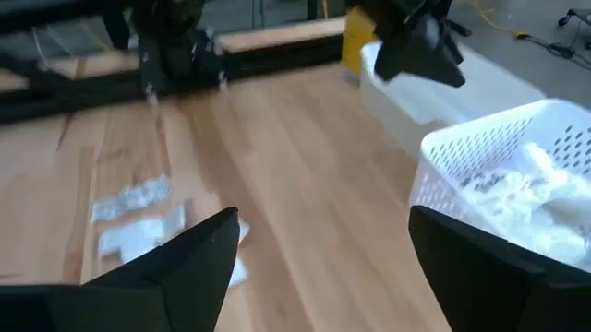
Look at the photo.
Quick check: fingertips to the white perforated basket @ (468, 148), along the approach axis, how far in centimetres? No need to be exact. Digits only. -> 20
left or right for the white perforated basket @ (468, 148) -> right
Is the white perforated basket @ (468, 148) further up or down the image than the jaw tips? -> up
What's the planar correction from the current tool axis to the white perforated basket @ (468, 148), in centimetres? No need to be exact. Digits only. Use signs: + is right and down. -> (16, 3)
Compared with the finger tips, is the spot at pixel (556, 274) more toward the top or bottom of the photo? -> bottom
